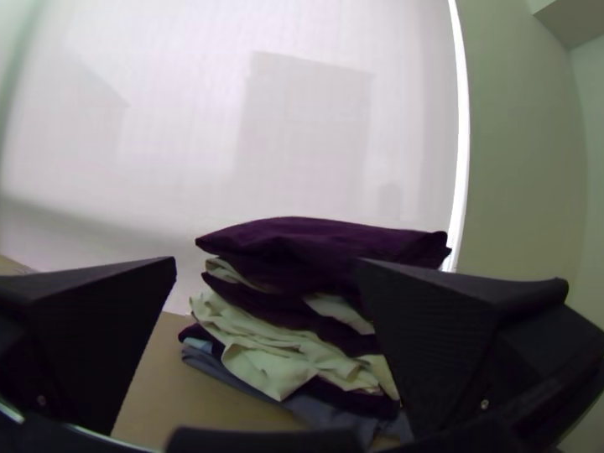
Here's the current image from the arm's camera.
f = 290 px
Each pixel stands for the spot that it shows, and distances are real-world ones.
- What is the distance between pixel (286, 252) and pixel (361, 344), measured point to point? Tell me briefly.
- That's roughly 13.0 cm.
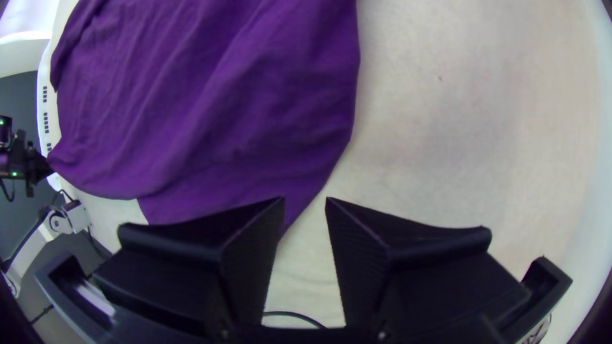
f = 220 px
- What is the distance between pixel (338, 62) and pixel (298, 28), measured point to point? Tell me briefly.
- That's roughly 3.1 cm.
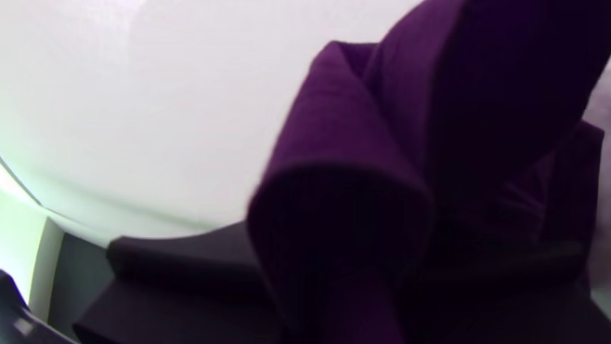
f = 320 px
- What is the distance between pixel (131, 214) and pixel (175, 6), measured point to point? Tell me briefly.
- That's roughly 81.3 cm.
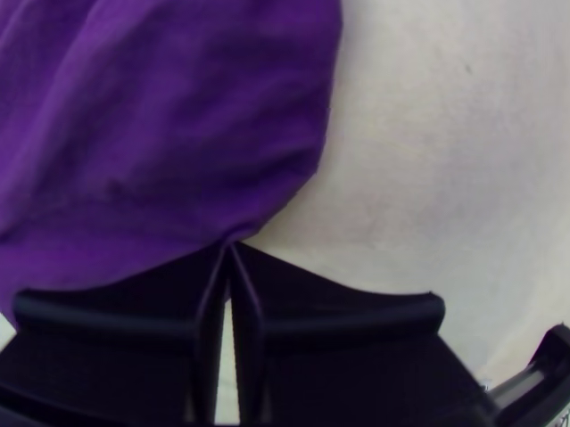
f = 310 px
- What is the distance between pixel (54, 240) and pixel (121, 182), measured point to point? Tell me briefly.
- That's roughly 5.6 cm.
